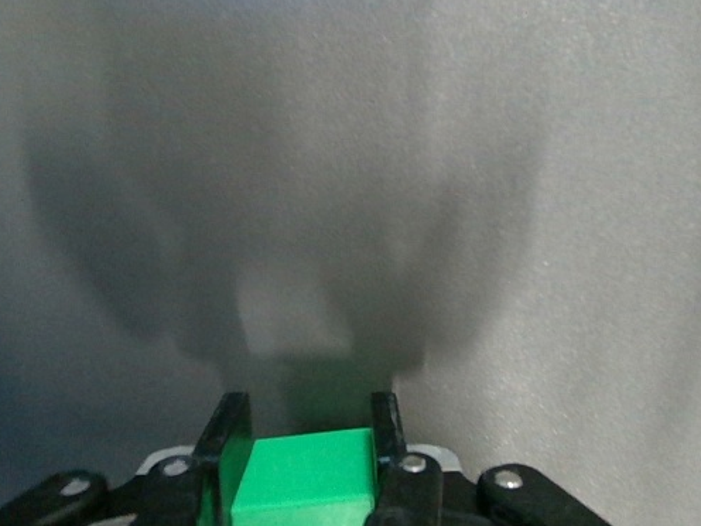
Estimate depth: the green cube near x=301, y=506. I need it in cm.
12.3
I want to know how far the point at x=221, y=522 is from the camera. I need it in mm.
127
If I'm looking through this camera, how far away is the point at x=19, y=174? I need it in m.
0.158
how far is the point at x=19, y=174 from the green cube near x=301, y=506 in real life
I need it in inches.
4.8
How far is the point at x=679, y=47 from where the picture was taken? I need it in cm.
13.1
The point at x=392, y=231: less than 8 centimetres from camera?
no
